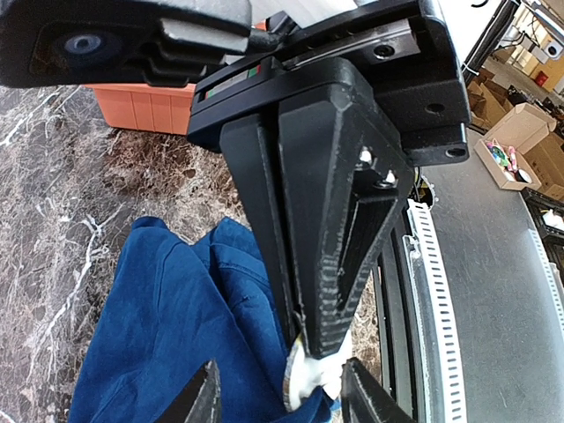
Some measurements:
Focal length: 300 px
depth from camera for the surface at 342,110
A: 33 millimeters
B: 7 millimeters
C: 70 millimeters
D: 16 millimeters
C: 70 millimeters
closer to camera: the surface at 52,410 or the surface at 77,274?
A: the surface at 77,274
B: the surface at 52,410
B: the surface at 52,410
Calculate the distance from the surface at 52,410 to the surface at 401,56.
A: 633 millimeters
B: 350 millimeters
B: 350 millimeters
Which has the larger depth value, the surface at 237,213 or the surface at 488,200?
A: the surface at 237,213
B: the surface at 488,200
B: the surface at 488,200
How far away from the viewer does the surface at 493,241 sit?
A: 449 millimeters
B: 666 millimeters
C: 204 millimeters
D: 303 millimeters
A: 449 millimeters
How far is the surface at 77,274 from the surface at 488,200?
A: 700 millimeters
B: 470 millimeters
A: 700 millimeters
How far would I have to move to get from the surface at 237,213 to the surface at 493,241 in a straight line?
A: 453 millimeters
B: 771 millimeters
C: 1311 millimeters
A: 453 millimeters
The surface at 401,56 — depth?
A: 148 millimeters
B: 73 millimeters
B: 73 millimeters
